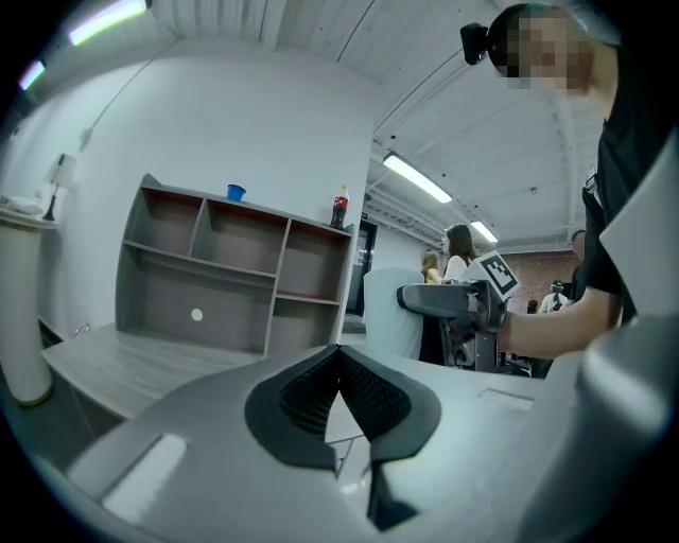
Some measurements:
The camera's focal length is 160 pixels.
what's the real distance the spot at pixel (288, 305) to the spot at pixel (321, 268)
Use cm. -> around 22.1 centimetres
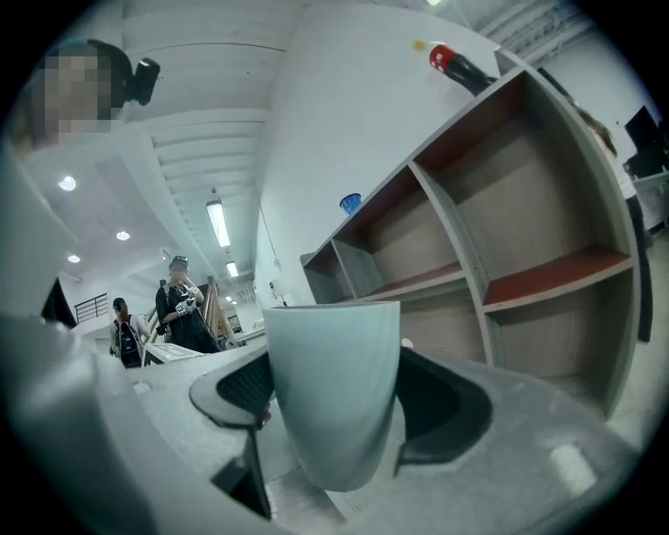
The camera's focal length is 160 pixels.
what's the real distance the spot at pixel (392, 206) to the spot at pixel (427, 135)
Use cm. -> around 20.5 centimetres
